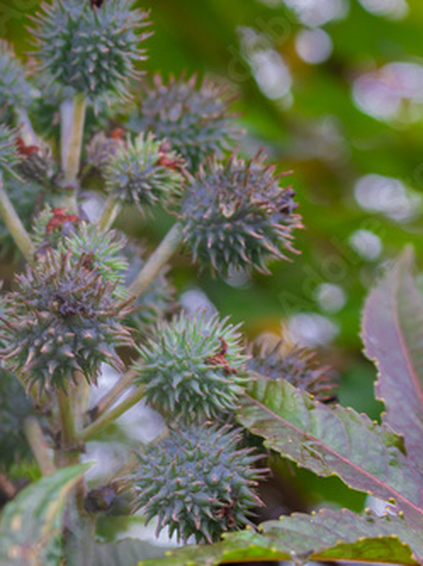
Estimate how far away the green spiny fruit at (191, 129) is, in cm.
55.7
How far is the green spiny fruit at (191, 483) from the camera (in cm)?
50.6
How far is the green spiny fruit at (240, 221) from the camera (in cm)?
52.7
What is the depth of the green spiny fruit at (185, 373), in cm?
51.4
